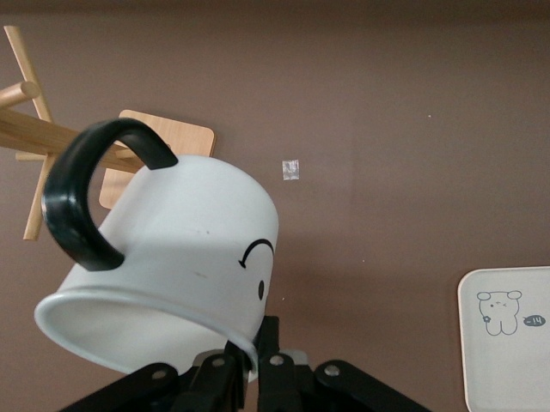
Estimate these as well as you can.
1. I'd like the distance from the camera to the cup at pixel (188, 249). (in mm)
about 123 mm
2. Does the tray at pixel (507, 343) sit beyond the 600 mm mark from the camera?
nope
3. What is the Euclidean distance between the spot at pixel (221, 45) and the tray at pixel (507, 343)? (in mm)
about 613 mm
